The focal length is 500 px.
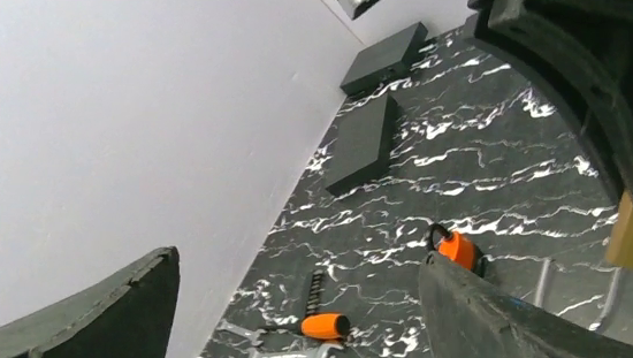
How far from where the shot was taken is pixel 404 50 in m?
0.844

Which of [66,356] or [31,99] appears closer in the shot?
[66,356]

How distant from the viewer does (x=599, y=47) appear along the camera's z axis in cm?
14.8

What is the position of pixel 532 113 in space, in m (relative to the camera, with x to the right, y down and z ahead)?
(0.236, -0.071, 0.551)

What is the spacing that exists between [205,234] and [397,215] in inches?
12.60

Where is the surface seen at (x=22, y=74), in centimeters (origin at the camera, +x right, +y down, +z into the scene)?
(-38.3, -13.6, 64.0)

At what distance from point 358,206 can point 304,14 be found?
16.71 inches

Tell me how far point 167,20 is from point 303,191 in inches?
13.53

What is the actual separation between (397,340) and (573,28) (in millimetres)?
388

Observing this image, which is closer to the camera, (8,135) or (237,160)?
(8,135)

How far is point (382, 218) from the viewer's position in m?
0.625

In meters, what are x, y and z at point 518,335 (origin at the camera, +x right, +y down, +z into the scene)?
(0.034, 0.026, 0.083)

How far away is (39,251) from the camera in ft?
2.067

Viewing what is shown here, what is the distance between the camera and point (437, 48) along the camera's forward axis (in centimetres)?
81.1

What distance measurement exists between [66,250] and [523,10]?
656 millimetres

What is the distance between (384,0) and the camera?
89.1 cm

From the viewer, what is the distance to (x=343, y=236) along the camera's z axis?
2.174 feet

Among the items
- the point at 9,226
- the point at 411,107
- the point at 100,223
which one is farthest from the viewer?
the point at 411,107

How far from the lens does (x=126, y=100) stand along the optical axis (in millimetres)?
717

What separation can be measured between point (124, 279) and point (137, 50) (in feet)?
2.272

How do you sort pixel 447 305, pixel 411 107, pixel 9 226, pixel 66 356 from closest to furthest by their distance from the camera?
pixel 66 356 → pixel 447 305 → pixel 9 226 → pixel 411 107

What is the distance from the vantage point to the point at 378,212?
2.102ft

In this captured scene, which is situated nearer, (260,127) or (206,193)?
(206,193)
